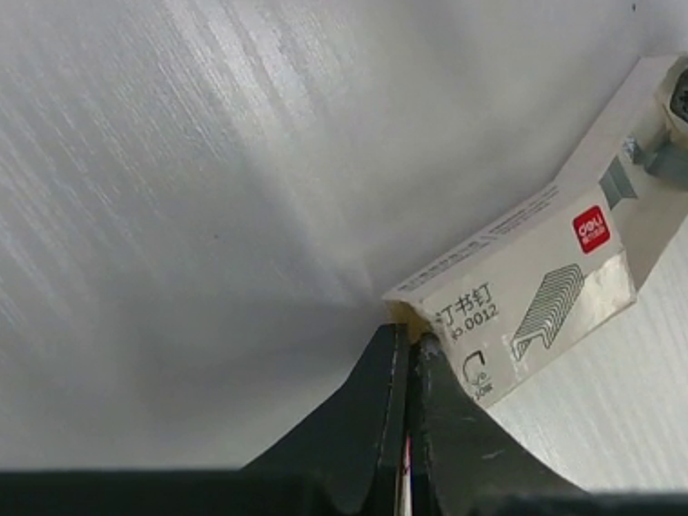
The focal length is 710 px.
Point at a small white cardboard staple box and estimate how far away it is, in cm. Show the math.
Location: (563, 262)
Edge pixels: (540, 188), (636, 293)
Apparent size = sqrt((636 - 540)**2 + (293 - 188)**2) = 142 px
Actual size ~ 3.2 cm
Depth = focal length * actual size / apparent size = 710 * 3.2 / 142 = 16.0 cm
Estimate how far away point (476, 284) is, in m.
0.140
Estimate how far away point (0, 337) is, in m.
0.114
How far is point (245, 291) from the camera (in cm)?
13.3
